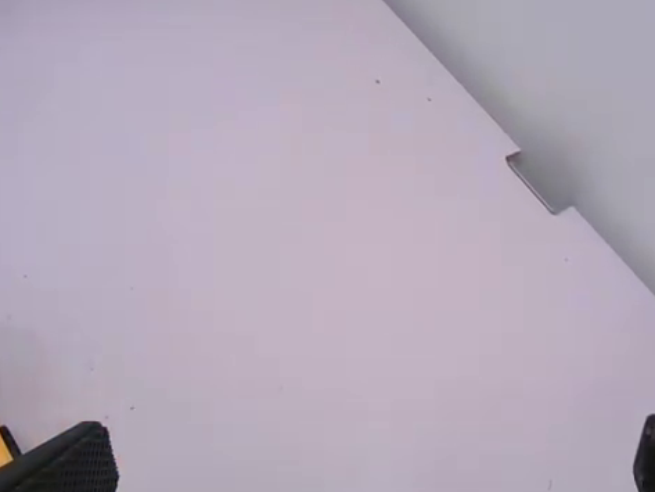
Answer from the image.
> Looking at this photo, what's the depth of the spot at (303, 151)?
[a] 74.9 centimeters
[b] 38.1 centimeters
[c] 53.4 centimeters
b
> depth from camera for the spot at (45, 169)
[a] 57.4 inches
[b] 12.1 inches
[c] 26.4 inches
b
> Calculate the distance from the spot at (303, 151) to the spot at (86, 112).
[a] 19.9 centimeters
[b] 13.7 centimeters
b
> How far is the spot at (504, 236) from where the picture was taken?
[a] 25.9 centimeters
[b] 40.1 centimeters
b
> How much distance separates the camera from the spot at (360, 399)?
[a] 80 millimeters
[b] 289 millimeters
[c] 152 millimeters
b
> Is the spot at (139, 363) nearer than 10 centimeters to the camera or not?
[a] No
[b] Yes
a
